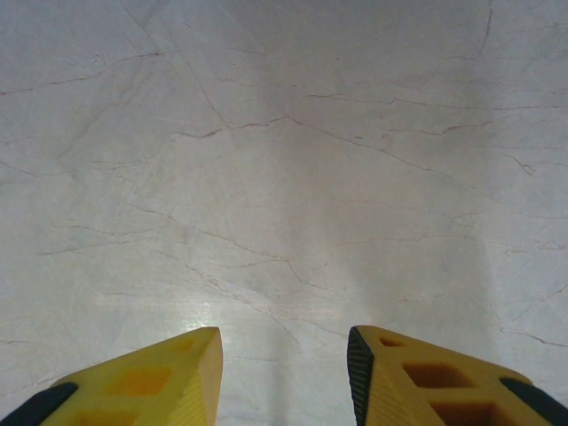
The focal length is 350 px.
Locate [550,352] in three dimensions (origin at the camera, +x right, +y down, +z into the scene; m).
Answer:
(0.174, 0.089, 0.222)

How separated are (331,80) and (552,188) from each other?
0.478ft

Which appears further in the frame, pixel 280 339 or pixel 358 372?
pixel 280 339

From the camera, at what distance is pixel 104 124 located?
20.7 centimetres

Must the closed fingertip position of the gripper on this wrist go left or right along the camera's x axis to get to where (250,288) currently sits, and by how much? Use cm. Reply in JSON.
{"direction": "left", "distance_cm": 2.0}

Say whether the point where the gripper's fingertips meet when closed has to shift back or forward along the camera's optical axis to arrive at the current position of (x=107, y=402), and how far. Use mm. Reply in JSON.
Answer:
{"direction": "back", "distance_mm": 35}

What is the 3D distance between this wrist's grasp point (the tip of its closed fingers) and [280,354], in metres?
0.148

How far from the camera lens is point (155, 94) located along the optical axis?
0.203 metres

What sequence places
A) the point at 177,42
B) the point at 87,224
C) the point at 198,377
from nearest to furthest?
the point at 198,377 → the point at 177,42 → the point at 87,224

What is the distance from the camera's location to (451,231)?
0.692 feet

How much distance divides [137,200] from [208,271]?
0.203 ft

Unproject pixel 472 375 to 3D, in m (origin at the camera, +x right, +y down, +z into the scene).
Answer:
(0.036, 0.030, 0.064)

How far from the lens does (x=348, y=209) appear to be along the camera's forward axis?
21.1 cm

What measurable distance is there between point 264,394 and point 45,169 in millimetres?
202

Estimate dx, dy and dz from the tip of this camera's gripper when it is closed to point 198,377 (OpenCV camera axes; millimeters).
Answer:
(-18, -3, -24)

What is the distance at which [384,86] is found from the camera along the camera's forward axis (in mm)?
198

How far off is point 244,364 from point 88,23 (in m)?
0.228

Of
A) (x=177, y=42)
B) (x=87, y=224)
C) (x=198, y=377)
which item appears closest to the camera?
(x=198, y=377)

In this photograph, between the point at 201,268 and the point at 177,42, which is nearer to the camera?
the point at 177,42

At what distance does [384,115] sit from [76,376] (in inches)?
7.44

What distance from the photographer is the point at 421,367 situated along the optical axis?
7.0cm

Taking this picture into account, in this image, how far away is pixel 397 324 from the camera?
223 mm

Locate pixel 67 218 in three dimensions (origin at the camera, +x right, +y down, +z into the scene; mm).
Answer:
(-134, 3, 217)

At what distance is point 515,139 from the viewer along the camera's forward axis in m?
0.200

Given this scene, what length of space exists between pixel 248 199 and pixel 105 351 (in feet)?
0.470

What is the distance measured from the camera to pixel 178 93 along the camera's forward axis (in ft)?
0.663

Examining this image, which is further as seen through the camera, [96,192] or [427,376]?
[96,192]
